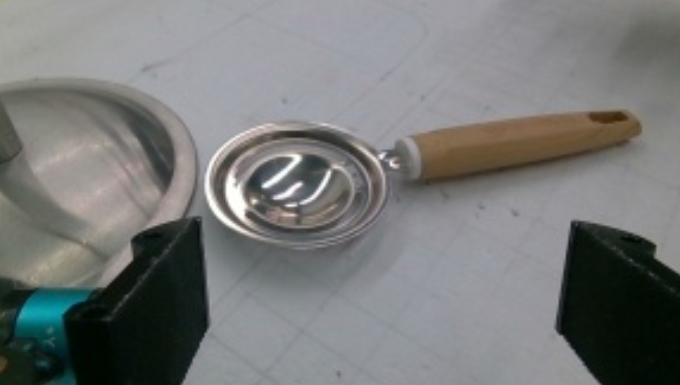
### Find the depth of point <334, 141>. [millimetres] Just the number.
226

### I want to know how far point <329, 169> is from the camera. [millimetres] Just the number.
216

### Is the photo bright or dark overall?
Bright

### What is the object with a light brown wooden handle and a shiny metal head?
It is a kitchen utensil that looks like a ladle or an egg separator.

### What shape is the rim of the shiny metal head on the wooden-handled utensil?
Round

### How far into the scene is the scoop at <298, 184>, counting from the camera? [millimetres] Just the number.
210

